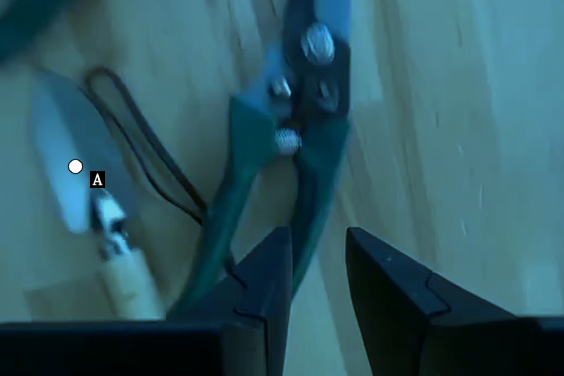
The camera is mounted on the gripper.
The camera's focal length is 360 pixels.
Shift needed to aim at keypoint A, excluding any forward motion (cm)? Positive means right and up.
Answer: (-10.1, 0.7)
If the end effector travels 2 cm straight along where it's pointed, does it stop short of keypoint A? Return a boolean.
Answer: True
